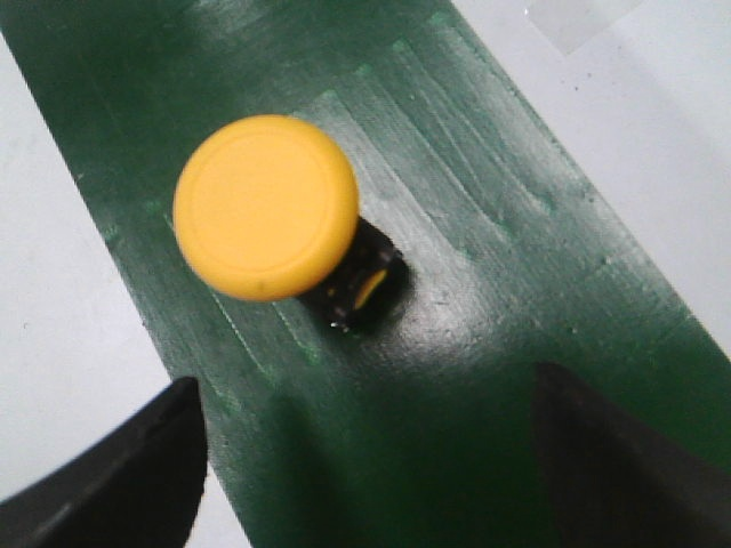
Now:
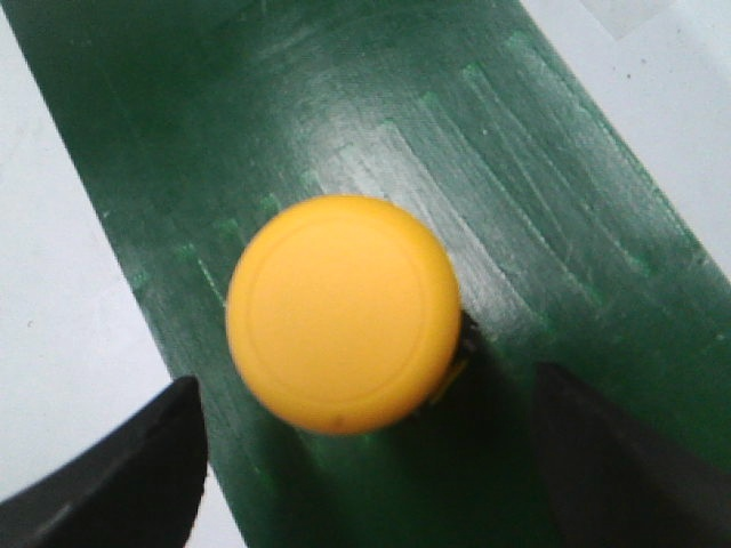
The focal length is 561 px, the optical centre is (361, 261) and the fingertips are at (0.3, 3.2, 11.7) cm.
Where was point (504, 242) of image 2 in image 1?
[429, 190]
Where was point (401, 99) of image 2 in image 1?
[340, 71]
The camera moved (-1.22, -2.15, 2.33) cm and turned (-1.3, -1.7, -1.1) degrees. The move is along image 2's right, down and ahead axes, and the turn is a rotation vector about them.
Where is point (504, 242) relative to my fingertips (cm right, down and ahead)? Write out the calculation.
Match in image 1: (429, 190)
Lens distortion: small
With the camera's turn undone = (429, 190) rotated by (1.3, 1.7, 1.1) degrees = (448, 178)
Disparity in y = 178 - 242 = -64 px
Pixels from centre = 178 - 261 = -83 px
Depth = (focal length × move down - pixels from centre × move ahead) / disparity = (561 × (-2.15) - (-83) × 2.33) / (-64) = (-1206.15 - (-193.39)) / (-64) = -1012.76 / (-64) = 15.8 cm
Right of the camera = (x - centre x) × depth / focal length = (504 - 361) × 15.8 / 561 = 4.0 cm
Down from the camera = (y - centre y) × depth / focal length = (242 - 261) × 15.8 / 561 = -0.5 cm
Offset = (right, down, depth) - fingertips = (4.0, -0.5, 15.8) - (0.3, 3.2, 11.7) = (3.7, -3.7, 4.1) cm
Is that point where the fingertips would close? no
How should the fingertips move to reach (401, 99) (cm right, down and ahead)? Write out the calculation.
Match in image 1: (340, 71)
Lens distortion: small
With the camera's turn undone = (340, 71) rotated by (1.3, 1.7, 1.1) degrees = (360, 57)
Disparity in y = 57 - 99 = -42 px
Pixels from centre = 57 - 261 = -204 px
Depth = (focal length × move down - pixels from centre × move ahead) / disparity = (561 × (-2.15) - (-204) × 2.33) / (-42) = (-1206.15 - (-475.32)) / (-42) = -730.83 / (-42) = 17.4 cm
Right of the camera = (x - centre x) × depth / focal length = (401 - 361) × 17.4 / 561 = 1.2 cm
Down from the camera = (y - centre y) × depth / focal length = (99 - 261) × 17.4 / 561 = -5.0 cm
Offset = (right, down, depth) - fingertips = (1.2, -5.0, 17.4) - (0.3, 3.2, 11.7) = (0.9, -8.2, 5.7) cm
Is that point where the fingertips would close? no
